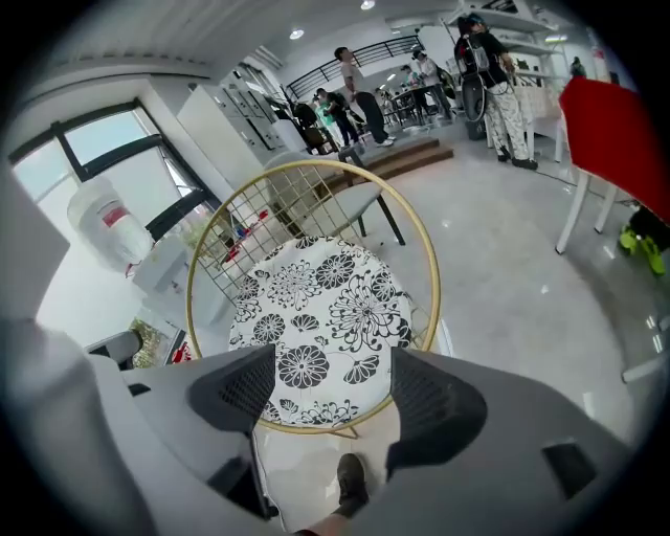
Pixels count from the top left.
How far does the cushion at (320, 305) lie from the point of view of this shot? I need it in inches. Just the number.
12.8
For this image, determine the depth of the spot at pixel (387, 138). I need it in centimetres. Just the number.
189.6
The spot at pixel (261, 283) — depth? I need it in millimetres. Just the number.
378
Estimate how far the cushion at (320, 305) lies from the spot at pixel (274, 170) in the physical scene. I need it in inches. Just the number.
12.4
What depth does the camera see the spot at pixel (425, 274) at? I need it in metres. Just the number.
0.770
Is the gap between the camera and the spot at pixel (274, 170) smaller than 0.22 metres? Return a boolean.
false
